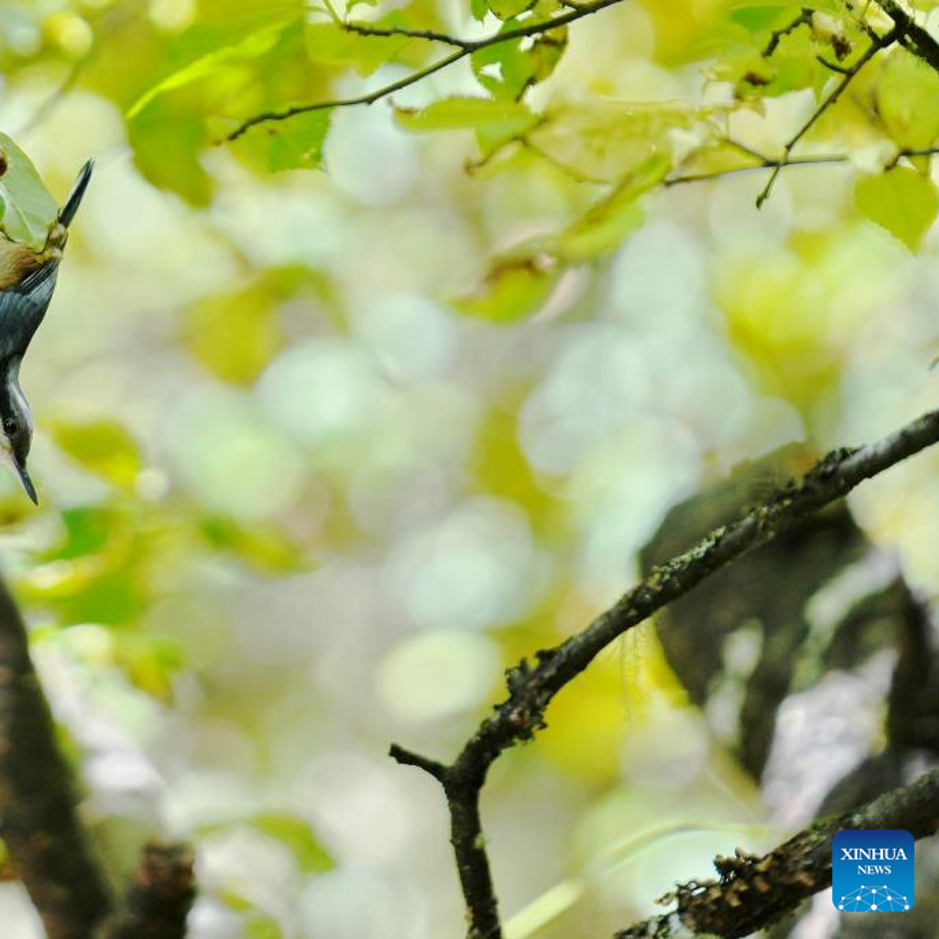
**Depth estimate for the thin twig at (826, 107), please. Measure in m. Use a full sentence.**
From the lens, the thin twig at (826, 107) is about 0.703 metres away.

